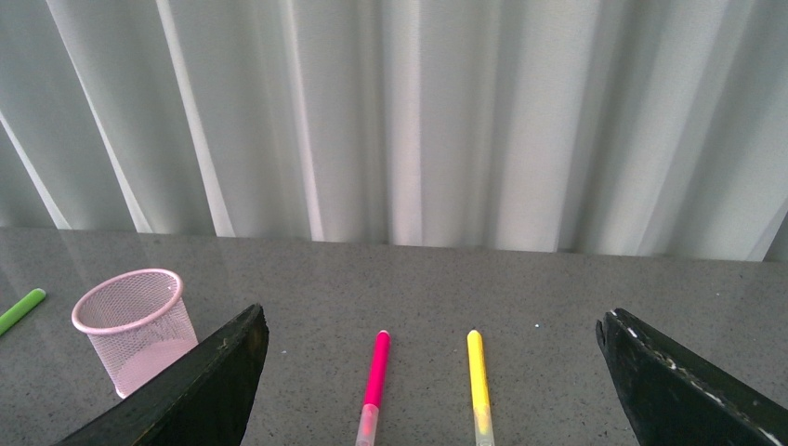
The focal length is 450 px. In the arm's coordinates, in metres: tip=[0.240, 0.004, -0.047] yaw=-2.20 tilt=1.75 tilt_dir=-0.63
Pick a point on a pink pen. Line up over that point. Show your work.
Pink pen: at (374, 386)
Going straight down, the gripper lands: below the picture
Error right in the picture ~ -0.023 m
Error up in the picture ~ 0.242 m
Picture right, in the arm's axes = (cos(yaw), sin(yaw)) = (cos(-2.20), sin(-2.20)) = (-0.589, -0.808)
Picture up, in the arm's axes = (-sin(yaw), cos(yaw)) = (0.808, -0.589)
Move = error right * picture right + error up * picture up = -0.023 * (-0.589, -0.808) + 0.242 * (0.808, -0.589) = (0.209, -0.124) m
Target = tip + move = (0.240, 0.004) + (0.209, -0.124) = (0.449, -0.120) m
Length of the move = sqrt(0.209**2 + (-0.124)**2) = 0.243 m
Already lined up (within 0.02 m)? 0.243 >= 0.02, so no
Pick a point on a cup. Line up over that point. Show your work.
Cup: at (136, 327)
Going straight down, the gripper lands: below the picture
Error right in the picture ~ -0.210 m
Error up in the picture ~ 0.203 m
Picture right, in the arm's axes = (cos(yaw), sin(yaw)) = (cos(-2.20), sin(-2.20)) = (-0.589, -0.808)
Picture up, in the arm's axes = (-sin(yaw), cos(yaw)) = (0.808, -0.589)
Move = error right * picture right + error up * picture up = -0.210 * (-0.589, -0.808) + 0.203 * (0.808, -0.589) = (0.288, 0.050) m
Target = tip + move = (0.240, 0.004) + (0.288, 0.050) = (0.528, 0.054) m
Length of the move = sqrt(0.288**2 + 0.050**2) = 0.292 m
Already lined up (within 0.02 m)? 0.292 >= 0.02, so no
